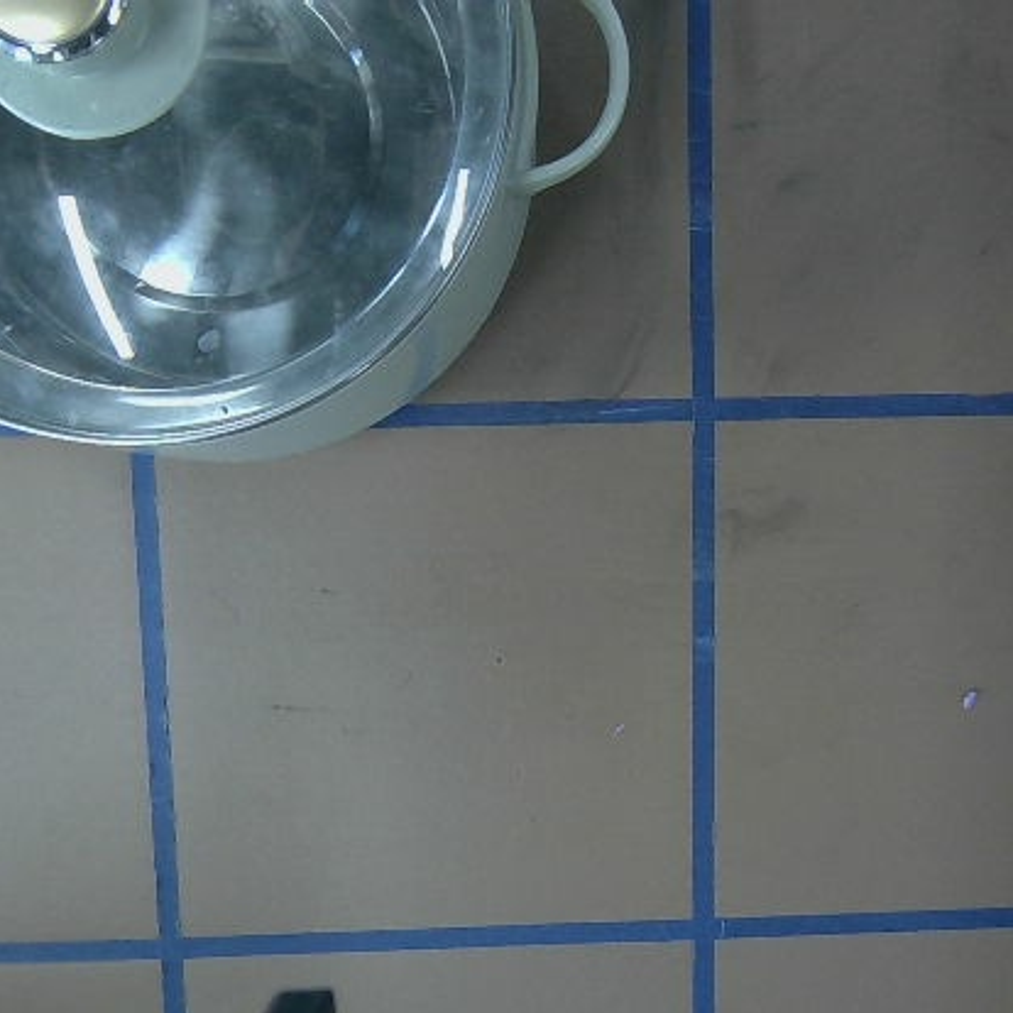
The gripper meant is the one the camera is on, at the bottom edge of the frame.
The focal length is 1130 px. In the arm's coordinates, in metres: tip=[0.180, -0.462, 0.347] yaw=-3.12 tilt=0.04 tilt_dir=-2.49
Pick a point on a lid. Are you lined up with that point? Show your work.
Lid: pixel (179, 280)
Going straight down, the gripper lands at: (594, 664)
Offset right in the picture ≈ -0.142 m
Offset up in the picture ≈ 0.149 m
Picture right, in the arm's axes = (cos(yaw), sin(yaw)) = (cos(-3.12), sin(-3.12)) = (-1.000, -0.022)
Picture up, in the arm's axes = (-sin(yaw), cos(yaw)) = (0.022, -1.000)
Move = offset right · picture right + offset up · picture up = -0.142 · (-1.000, -0.022) + 0.149 · (0.022, -1.000) = (0.145, -0.146) m
New position = tip + move = (0.180, -0.462) + (0.145, -0.146) = (0.325, -0.608) m
Distance to move = √(0.145² + (-0.146)²) = 0.206 m
Lined up (within 0.02 m)? 0.206 ≥ 0.02, so no
